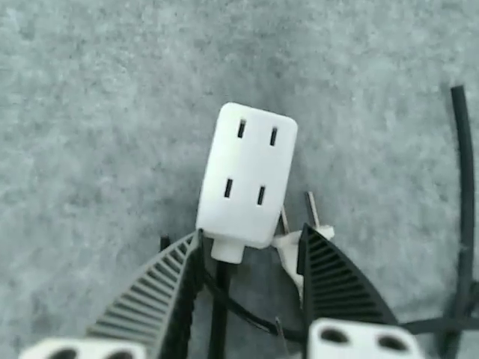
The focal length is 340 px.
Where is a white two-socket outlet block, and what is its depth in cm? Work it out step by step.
Position in the image: (247, 176)
Opposite edges: (226, 262), (262, 110)
Apparent span = √((262 - 226)² + (262 - 110)²) = 156 px
Real span ≈ 5.9 cm
Depth = focal length · real span / apparent span = 340 · 5.9 / 156 = 12.9 cm
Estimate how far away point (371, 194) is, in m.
0.150
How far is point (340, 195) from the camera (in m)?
0.148
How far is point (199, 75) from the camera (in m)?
0.146
